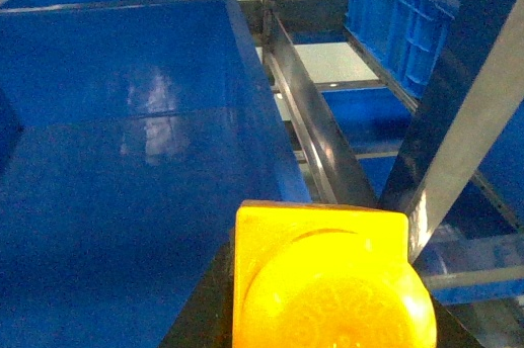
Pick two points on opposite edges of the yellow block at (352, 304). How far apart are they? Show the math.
Physical size ≈ 3.2 cm
Edges: (234, 300), (432, 307)
Apparent size = √((432 - 234)² + (307 - 300)²) = 198 px
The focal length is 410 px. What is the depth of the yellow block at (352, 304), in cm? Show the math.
Distance from the camera = focal length × physical size / apparent size = 410 × 3.2 / 198 = 6.6 cm
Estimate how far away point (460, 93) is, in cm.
22.8
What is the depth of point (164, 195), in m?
0.50
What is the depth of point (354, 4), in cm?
92.6
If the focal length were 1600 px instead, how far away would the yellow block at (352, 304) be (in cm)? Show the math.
Distance from the camera = focal length × physical size / apparent size = 1600 × 3.2 / 198 = 25.9 cm
